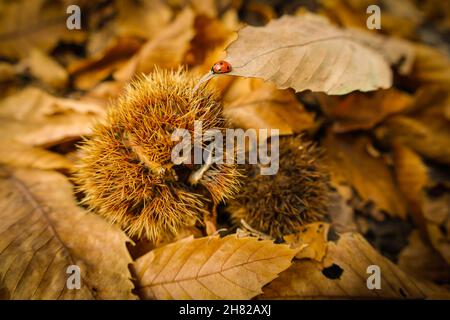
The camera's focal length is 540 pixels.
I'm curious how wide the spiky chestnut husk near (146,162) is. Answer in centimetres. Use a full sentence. The true width of the spiky chestnut husk near (146,162) is 6.1 centimetres.
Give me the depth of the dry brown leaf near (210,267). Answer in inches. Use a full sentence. The dry brown leaf near (210,267) lies at roughly 7.7 inches from the camera.
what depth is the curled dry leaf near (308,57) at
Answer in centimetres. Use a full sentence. The distance from the camera to the curled dry leaf near (308,57) is 21.0 centimetres.
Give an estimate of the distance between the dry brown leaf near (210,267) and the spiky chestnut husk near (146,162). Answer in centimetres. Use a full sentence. The direct distance between the dry brown leaf near (210,267) and the spiky chestnut husk near (146,162) works out to 4.4 centimetres.
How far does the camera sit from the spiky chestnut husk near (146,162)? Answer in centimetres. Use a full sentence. Along the camera's viewing axis, the spiky chestnut husk near (146,162) is 19.5 centimetres out.
